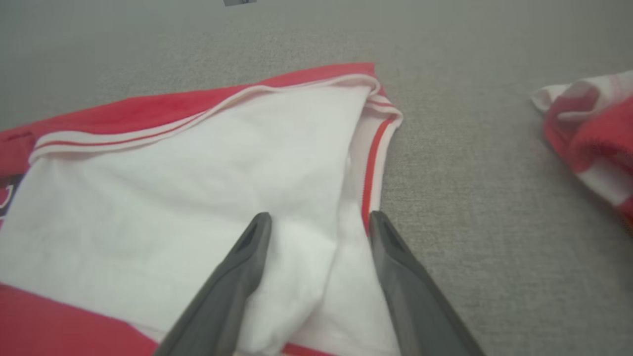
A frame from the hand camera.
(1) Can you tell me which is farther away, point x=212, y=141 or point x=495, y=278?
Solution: point x=212, y=141
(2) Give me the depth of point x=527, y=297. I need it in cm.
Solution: 8.4
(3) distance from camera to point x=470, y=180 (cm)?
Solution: 10.9
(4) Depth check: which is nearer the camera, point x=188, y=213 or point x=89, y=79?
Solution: point x=188, y=213
